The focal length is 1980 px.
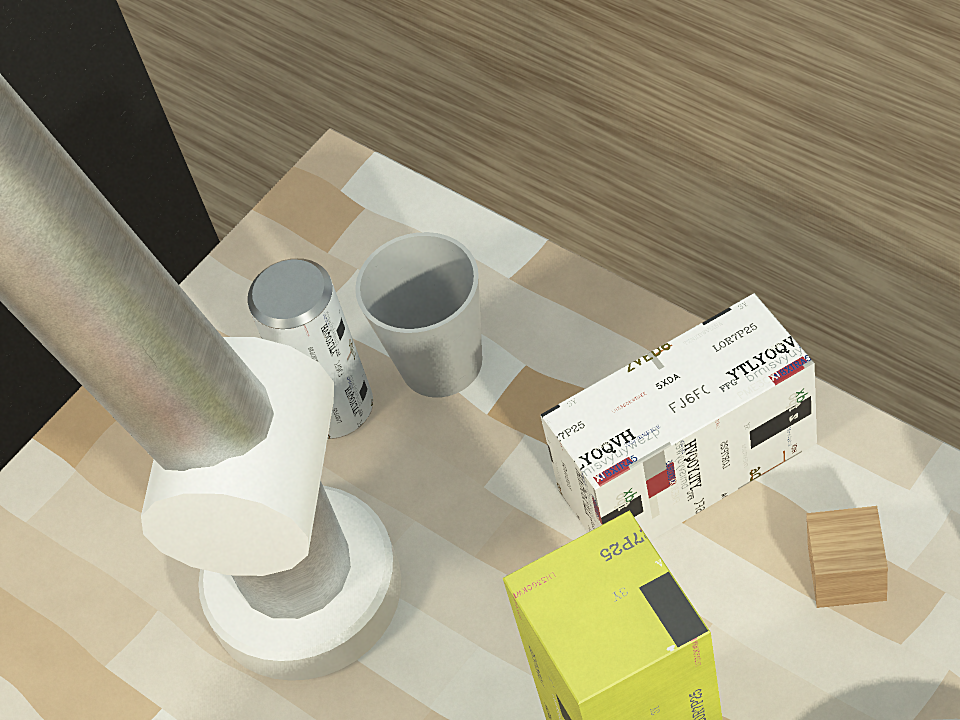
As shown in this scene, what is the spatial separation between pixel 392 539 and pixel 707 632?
0.341 metres

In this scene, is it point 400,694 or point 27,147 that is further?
point 400,694

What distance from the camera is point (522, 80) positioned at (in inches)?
97.35

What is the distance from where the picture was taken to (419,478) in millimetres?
1275

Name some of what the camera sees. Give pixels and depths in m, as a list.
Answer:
- box (685, 422): 1.160 m
- cup (421, 298): 1.311 m

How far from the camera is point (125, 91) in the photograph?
162.0cm

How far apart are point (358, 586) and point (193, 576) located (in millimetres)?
126

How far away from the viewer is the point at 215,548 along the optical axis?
1.092 m

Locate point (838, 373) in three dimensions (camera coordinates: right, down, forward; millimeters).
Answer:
(390, 15, 2157)

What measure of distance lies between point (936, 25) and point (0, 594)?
5.045ft

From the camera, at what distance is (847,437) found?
1243 mm

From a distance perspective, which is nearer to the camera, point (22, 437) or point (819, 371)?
point (22, 437)

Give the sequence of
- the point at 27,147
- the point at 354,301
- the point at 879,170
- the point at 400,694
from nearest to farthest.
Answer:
the point at 27,147, the point at 400,694, the point at 354,301, the point at 879,170

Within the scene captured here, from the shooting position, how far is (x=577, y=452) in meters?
1.160

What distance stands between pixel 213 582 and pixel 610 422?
0.264 meters

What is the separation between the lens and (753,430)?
1.190 meters

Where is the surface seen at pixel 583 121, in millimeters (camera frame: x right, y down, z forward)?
(126, -291, 2419)

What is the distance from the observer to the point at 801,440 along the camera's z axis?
1230mm
